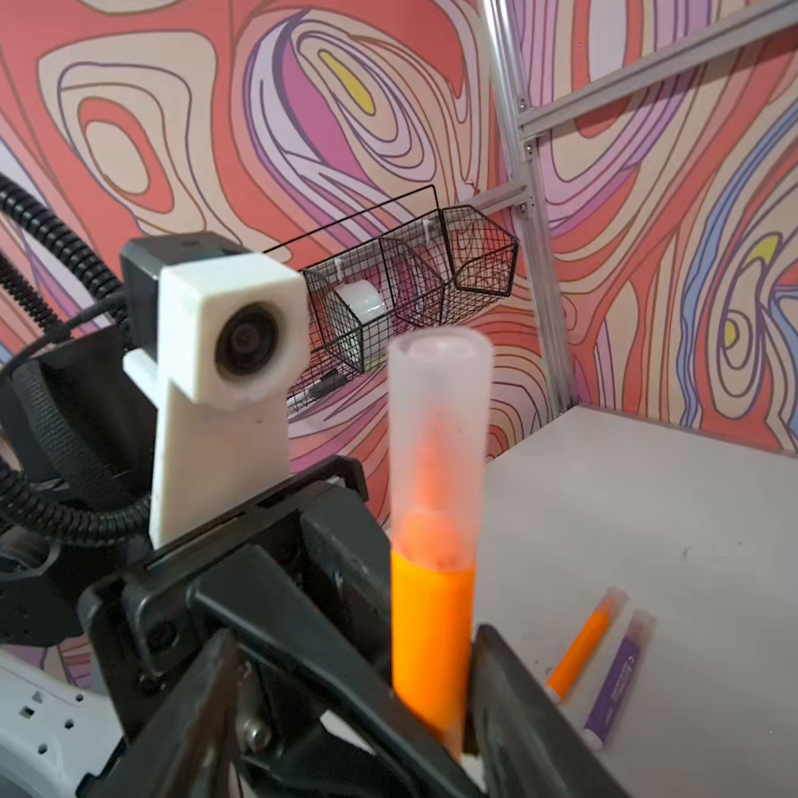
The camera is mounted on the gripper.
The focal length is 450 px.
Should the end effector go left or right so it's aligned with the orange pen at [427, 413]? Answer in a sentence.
To grasp the orange pen at [427, 413], the jaws have to slide right.
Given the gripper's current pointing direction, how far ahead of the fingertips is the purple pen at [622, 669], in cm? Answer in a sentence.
Ignoring sideways offset, the purple pen at [622, 669] is ahead of the fingertips along the gripper's pointing direction by 18.5 cm.
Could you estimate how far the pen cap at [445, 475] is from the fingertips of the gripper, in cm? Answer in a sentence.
The gap between the jaw tips and the pen cap at [445, 475] is about 5.0 cm.
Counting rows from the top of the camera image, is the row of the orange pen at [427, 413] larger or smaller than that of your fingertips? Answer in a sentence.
The row number is smaller for the orange pen at [427, 413].
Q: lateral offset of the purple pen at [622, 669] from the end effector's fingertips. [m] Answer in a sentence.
The sideways correction needed to align the end effector with the purple pen at [622, 669] is 0.246 m to the right.
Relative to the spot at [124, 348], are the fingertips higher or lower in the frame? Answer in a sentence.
In the frame, the fingertips appear lower than the spot at [124, 348].
